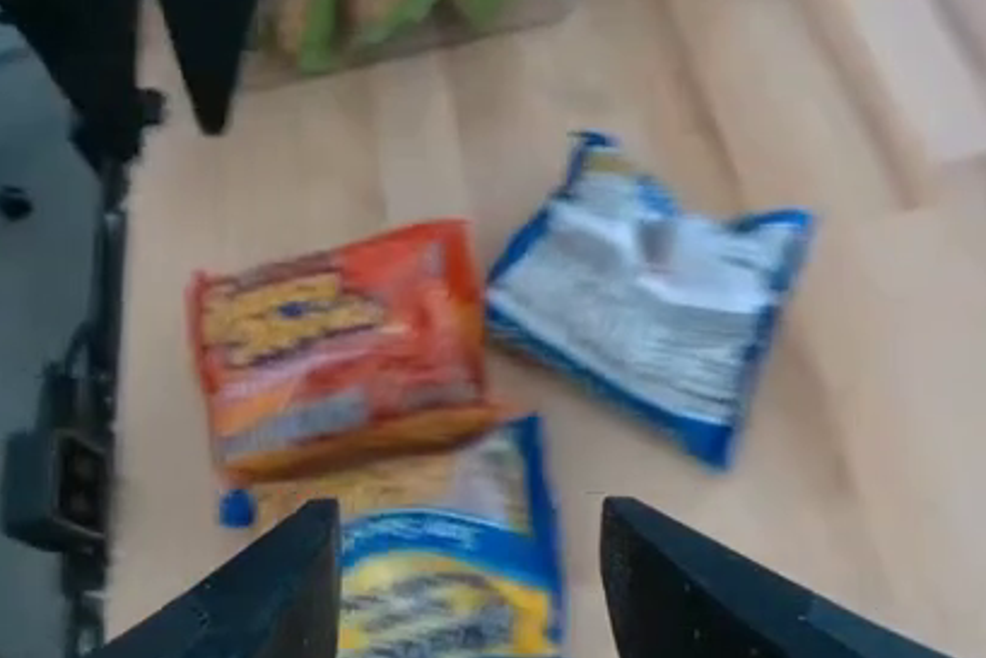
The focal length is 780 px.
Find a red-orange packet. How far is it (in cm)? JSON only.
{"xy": [333, 331], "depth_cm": 35.4}
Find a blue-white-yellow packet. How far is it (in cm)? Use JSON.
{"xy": [640, 288], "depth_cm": 34.2}
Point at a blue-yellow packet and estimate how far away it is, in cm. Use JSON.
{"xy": [452, 565], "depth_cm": 29.5}
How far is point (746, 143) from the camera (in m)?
0.41
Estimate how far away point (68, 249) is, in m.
1.56
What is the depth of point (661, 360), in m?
0.33
